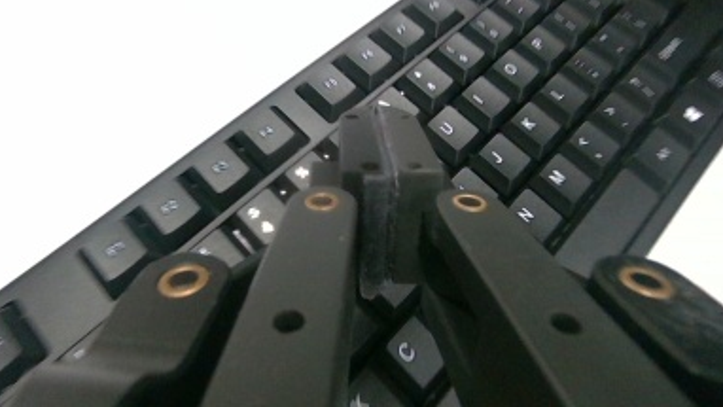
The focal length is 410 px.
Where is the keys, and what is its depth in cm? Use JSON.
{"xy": [472, 86], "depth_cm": 14.7}
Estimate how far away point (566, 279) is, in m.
0.061
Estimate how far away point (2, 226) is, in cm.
13.8
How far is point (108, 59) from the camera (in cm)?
17.0
